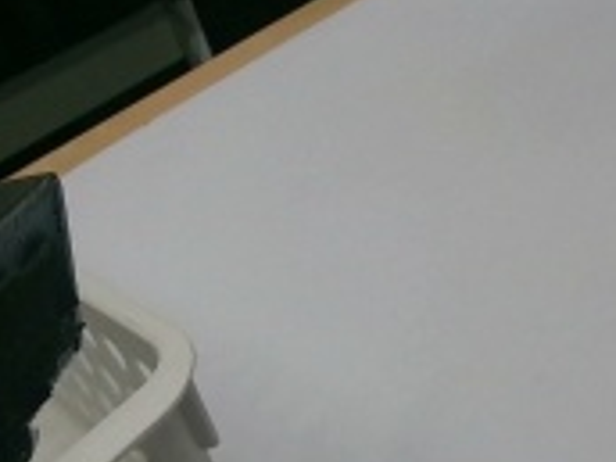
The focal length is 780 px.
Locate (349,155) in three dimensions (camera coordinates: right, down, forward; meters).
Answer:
(0.021, -0.037, 0.381)

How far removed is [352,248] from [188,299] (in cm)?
7.0

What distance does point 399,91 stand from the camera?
0.427m

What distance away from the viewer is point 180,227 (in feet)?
1.219

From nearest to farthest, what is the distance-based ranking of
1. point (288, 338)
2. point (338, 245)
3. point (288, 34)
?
point (288, 338) → point (338, 245) → point (288, 34)

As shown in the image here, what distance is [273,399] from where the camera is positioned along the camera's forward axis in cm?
25.5

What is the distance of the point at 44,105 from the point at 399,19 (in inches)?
60.46

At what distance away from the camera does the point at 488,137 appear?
1.159 ft

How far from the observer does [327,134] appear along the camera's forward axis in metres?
0.409

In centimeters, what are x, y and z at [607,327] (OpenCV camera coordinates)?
(9.3, 3.0, 23.5)

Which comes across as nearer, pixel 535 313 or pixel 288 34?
pixel 535 313

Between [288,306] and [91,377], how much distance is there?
98mm

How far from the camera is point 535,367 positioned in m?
0.231

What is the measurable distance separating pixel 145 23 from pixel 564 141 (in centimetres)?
180.4

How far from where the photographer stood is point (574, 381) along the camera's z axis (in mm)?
222

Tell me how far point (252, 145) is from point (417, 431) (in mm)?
234

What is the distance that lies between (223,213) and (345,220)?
0.223ft

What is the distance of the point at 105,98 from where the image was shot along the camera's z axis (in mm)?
1959

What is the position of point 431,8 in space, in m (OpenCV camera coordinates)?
(0.084, -0.149, 0.521)

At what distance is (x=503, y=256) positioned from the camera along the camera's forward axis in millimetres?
280

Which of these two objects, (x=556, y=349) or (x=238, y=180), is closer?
(x=556, y=349)

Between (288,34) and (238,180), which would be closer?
(238,180)

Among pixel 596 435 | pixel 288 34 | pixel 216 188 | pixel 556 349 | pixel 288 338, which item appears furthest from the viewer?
pixel 288 34
